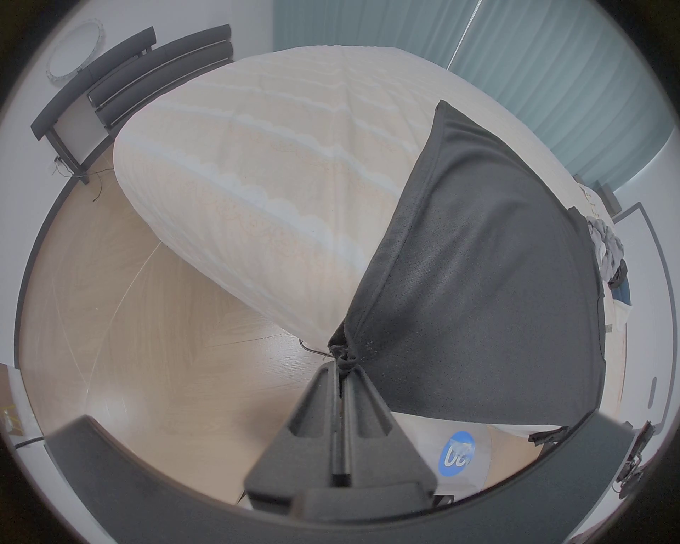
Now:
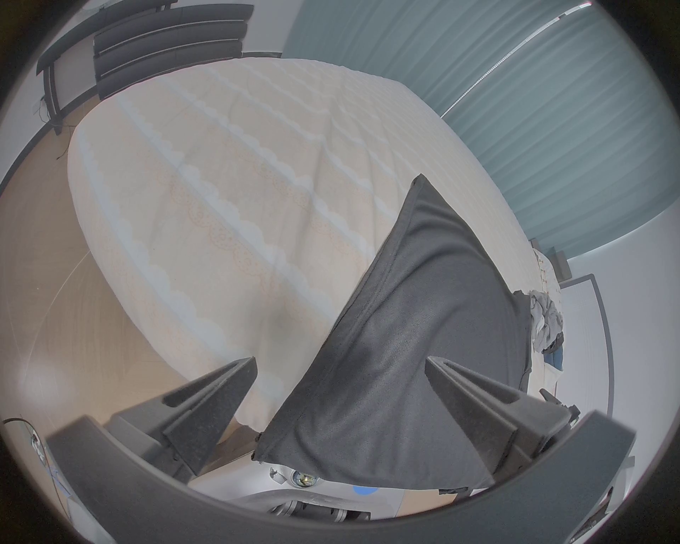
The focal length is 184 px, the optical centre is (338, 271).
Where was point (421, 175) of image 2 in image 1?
[441, 101]
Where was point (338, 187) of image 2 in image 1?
[369, 112]
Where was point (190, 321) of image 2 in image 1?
[260, 204]
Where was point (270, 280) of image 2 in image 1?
[330, 166]
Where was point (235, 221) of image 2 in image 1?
[290, 136]
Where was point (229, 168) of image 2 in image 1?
[273, 110]
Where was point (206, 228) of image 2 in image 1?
[266, 143]
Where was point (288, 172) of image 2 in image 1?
[323, 106]
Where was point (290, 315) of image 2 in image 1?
[355, 190]
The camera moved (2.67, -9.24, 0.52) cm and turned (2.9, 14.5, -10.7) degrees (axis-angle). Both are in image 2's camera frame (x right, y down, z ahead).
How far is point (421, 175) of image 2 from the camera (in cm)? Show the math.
In image 1: (441, 101)
Lens distortion: too large to triangulate
Estimated depth ≈ 29.9 cm
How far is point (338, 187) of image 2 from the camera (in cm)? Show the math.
In image 1: (369, 112)
Lens distortion: too large to triangulate
Estimated depth ≈ 20.4 cm
